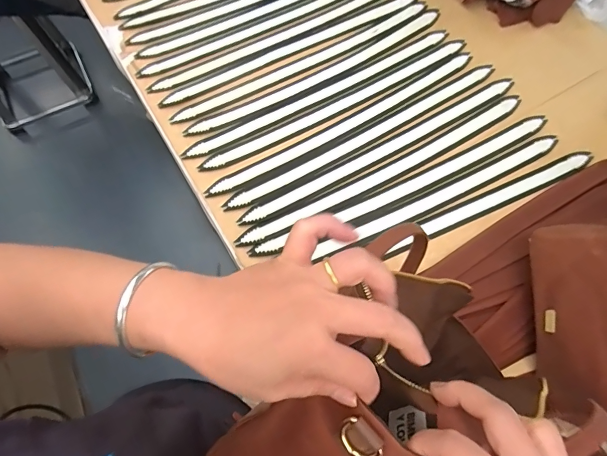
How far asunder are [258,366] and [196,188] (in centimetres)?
49.3

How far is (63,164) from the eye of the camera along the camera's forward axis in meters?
1.737

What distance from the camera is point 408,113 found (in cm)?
73.0

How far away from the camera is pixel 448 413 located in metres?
0.263

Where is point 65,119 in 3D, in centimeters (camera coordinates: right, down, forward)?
(-98.8, -44.8, 166.0)

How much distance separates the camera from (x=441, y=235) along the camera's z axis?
632mm

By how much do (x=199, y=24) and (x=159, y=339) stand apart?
77.1 cm

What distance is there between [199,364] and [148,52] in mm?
745

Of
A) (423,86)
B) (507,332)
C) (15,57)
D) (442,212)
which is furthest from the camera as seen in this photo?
(15,57)

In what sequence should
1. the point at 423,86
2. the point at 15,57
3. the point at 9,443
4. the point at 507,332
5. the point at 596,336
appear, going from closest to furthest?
the point at 9,443 < the point at 596,336 < the point at 507,332 < the point at 423,86 < the point at 15,57

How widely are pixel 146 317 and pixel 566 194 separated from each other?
0.671m

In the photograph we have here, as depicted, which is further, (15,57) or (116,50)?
(15,57)

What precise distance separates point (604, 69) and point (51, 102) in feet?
6.499

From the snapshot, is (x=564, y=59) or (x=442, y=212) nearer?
(x=442, y=212)

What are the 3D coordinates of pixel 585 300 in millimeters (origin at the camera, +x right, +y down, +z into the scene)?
(339, 87, 481)

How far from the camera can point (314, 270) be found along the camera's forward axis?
234 mm

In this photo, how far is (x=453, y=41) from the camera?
0.784m

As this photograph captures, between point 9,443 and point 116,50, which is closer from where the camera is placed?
point 9,443

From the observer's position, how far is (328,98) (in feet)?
2.437

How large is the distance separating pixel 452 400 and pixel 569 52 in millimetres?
808

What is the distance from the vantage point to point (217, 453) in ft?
1.046

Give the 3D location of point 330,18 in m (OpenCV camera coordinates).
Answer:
(0.055, -0.430, 0.823)

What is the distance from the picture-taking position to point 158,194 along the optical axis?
6.098 ft
